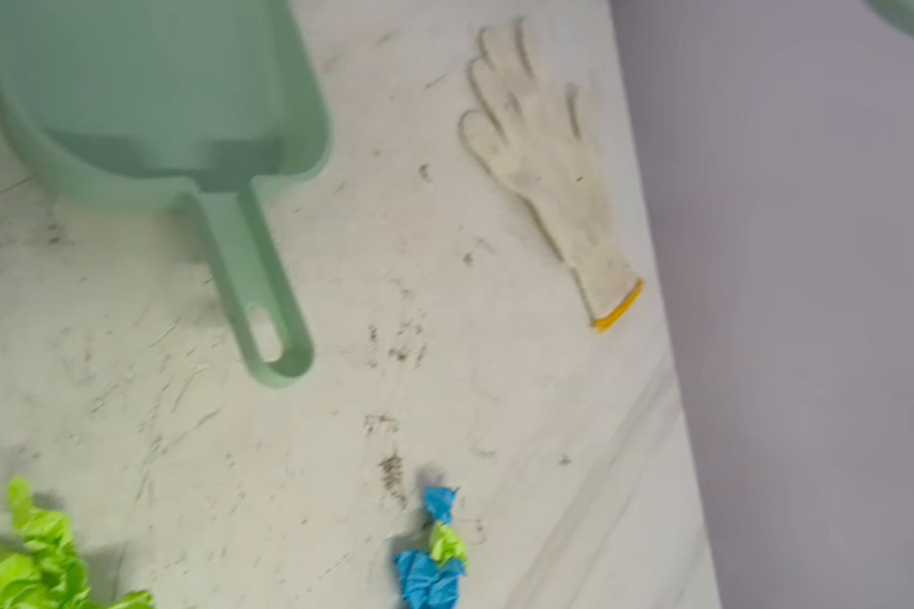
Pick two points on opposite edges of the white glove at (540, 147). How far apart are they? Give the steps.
True size ≈ 21.3 cm
Edge pixels: (476, 49), (637, 296)
Apparent size = √((637 − 476)² + (296 − 49)²) = 295 px
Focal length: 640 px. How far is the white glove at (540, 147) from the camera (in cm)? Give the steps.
Depth = focal length × true size ÷ apparent size = 640 × 21.3 ÷ 295 = 46.2 cm
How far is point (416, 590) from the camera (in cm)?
31.6
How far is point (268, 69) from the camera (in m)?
0.316
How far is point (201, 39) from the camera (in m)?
0.294
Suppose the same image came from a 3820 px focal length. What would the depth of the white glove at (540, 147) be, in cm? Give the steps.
Depth = focal length × true size ÷ apparent size = 3820 × 21.3 ÷ 295 = 275.8 cm
